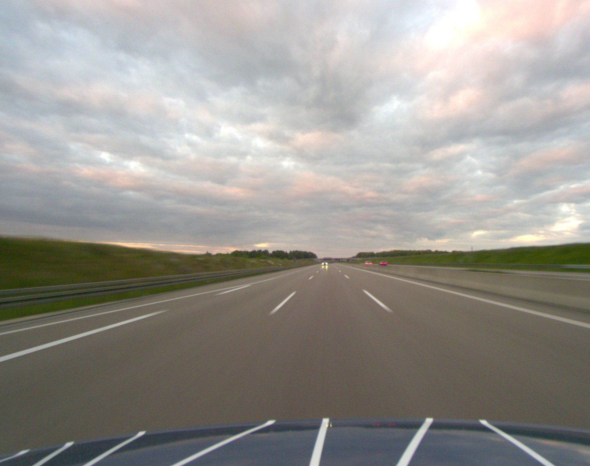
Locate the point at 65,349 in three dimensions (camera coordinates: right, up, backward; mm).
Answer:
(-4706, -2455, -6677)

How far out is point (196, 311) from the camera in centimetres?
1100

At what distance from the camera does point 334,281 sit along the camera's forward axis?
933 inches

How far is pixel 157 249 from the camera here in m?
32.3

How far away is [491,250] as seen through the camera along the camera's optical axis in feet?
188

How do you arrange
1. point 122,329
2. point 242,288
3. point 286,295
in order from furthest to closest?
point 242,288
point 286,295
point 122,329

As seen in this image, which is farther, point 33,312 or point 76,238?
point 76,238

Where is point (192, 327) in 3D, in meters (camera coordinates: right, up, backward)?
(-2.71, -2.57, -8.43)

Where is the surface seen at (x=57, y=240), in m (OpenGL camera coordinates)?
(-14.94, -0.62, -21.37)

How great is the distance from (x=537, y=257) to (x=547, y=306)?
139 feet

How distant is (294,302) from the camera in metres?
12.3

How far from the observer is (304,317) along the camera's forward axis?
894cm

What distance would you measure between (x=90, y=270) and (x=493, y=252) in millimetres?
61696

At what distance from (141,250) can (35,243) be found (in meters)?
9.93

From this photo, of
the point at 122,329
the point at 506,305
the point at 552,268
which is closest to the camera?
the point at 122,329

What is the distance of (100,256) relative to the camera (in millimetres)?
21934

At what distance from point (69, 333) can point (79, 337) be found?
74 cm

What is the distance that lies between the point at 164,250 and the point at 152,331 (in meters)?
25.8

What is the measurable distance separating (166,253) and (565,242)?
51.7 metres

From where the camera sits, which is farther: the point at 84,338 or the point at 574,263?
the point at 574,263

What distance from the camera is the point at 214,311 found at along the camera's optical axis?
11066mm

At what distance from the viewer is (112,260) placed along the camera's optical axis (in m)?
22.1
